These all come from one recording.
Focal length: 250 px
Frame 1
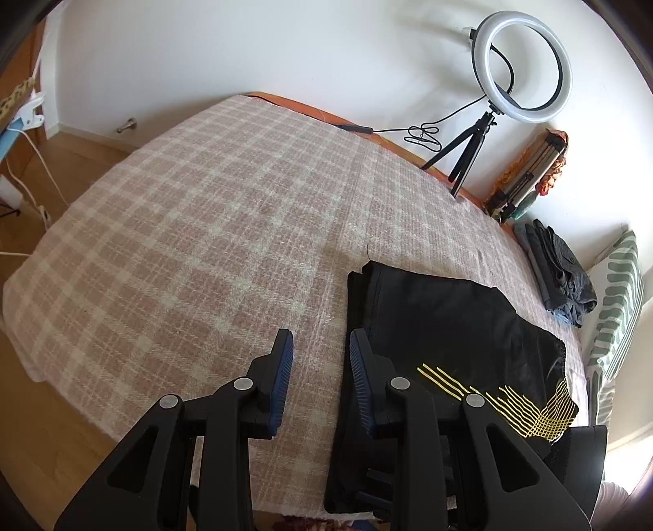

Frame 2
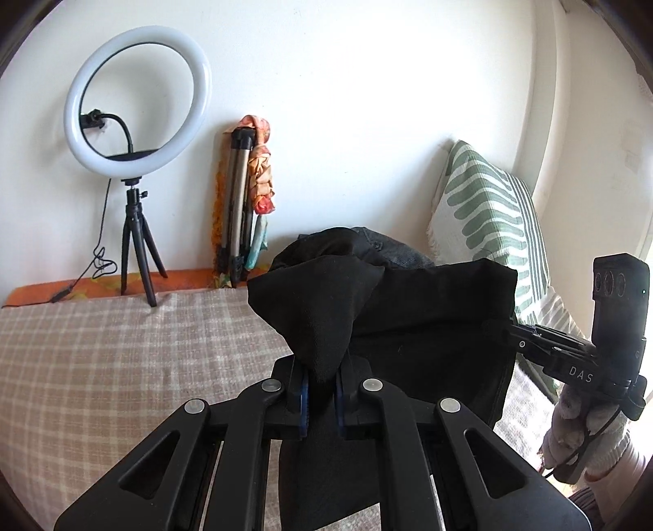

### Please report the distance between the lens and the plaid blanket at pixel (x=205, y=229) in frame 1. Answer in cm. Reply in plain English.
The depth at the plaid blanket at pixel (x=205, y=229) in frame 1 is 21.0 centimetres.

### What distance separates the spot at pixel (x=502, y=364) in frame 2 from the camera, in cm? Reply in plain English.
The spot at pixel (x=502, y=364) in frame 2 lies at roughly 14.2 centimetres from the camera.

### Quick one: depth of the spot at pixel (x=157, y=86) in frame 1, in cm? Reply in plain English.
The range from the camera to the spot at pixel (x=157, y=86) in frame 1 is 47.1 centimetres.

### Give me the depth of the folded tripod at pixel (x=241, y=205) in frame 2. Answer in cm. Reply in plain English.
In camera coordinates, the folded tripod at pixel (x=241, y=205) in frame 2 has a depth of 40.7 centimetres.

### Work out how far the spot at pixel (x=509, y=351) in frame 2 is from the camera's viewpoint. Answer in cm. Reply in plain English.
The depth of the spot at pixel (x=509, y=351) in frame 2 is 14.6 centimetres.

